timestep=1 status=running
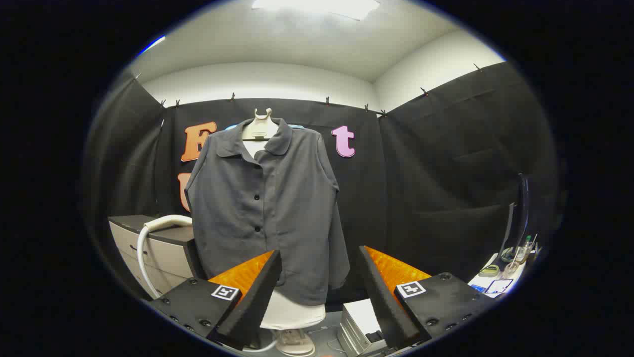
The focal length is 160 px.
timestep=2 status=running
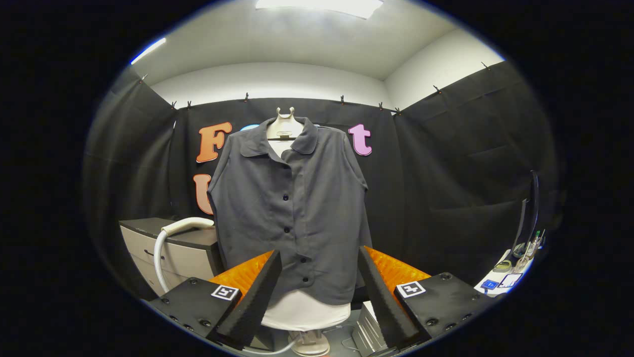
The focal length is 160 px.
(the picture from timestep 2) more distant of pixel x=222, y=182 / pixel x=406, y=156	Pixel x=406, y=156.
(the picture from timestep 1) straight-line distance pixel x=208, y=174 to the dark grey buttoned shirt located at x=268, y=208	214 millimetres.
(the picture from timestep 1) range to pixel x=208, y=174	406 millimetres.
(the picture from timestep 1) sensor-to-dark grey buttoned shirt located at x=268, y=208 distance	417 millimetres.
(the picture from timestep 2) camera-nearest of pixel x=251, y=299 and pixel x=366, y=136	Pixel x=251, y=299.
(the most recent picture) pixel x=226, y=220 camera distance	376 millimetres.
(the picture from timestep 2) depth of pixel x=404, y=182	1245 millimetres.
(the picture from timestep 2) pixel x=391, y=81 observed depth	1830 millimetres.
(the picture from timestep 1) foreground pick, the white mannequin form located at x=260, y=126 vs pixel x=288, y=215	Pixel x=288, y=215.
